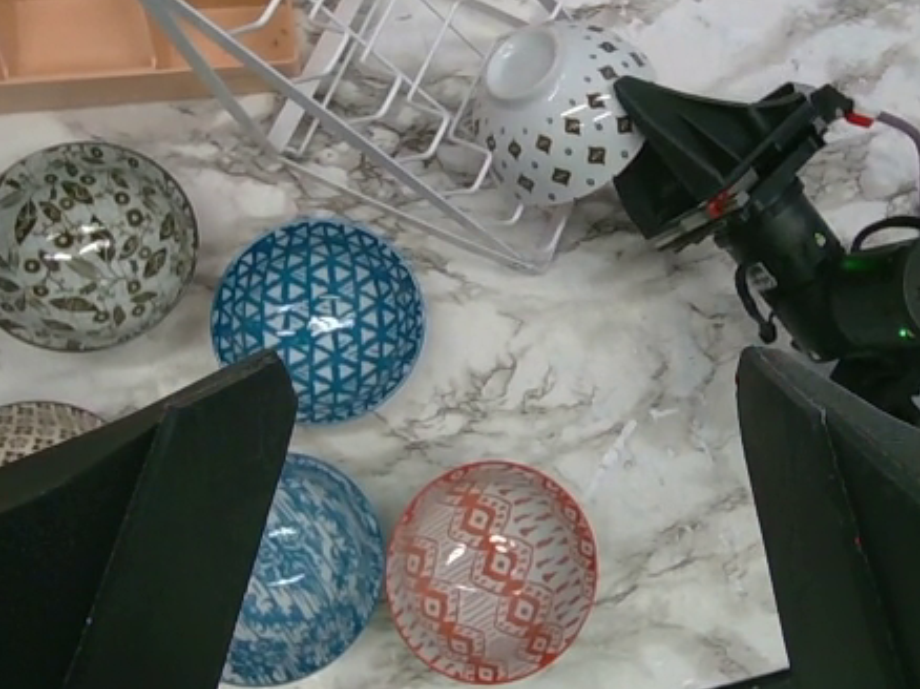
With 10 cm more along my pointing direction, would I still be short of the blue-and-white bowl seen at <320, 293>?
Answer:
Yes.
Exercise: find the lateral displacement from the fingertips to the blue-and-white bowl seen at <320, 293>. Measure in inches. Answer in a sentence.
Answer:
I need to move sideways to line up with the blue-and-white bowl seen at <320, 293>, and the move is 5.2 in to the left.
